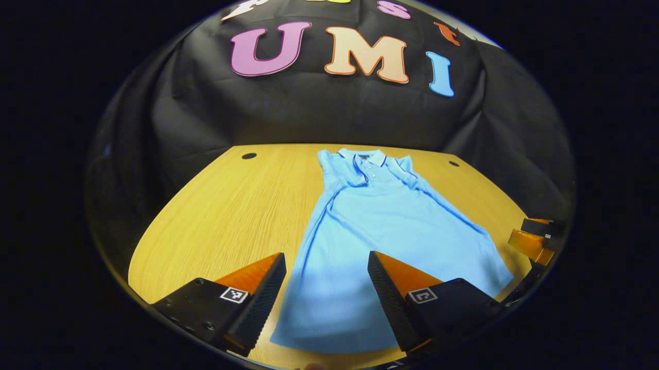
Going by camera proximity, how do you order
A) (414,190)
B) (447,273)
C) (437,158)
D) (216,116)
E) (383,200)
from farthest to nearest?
(437,158) → (216,116) → (414,190) → (383,200) → (447,273)

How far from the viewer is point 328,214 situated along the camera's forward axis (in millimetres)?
278

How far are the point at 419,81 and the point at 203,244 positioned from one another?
2.846ft

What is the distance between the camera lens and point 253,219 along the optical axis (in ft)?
0.846

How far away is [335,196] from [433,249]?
21.7 centimetres

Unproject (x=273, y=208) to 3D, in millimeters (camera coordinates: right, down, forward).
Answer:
(-102, 43, 287)

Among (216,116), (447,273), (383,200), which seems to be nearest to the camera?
(447,273)

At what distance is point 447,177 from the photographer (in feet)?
1.457

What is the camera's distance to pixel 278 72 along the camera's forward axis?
1.352ft

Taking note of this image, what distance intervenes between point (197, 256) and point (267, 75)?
0.612m

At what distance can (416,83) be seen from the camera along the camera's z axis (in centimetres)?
46.5

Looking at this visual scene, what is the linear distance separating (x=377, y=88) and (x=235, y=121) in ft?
1.814

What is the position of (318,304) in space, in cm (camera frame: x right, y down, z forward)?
(-1.2, 15.4, 14.4)

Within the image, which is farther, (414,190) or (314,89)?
(314,89)

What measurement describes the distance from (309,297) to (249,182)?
30.8 cm

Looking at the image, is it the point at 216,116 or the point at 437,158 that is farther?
the point at 437,158

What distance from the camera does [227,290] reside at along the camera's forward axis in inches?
2.46

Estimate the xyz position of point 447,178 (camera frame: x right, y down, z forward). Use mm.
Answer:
(387, -36, 438)

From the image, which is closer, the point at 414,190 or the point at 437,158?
the point at 414,190

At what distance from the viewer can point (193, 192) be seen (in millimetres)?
299

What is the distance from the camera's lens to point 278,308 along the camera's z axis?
5.31 inches

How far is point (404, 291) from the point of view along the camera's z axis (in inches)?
2.89

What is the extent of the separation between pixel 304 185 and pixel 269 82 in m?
0.443
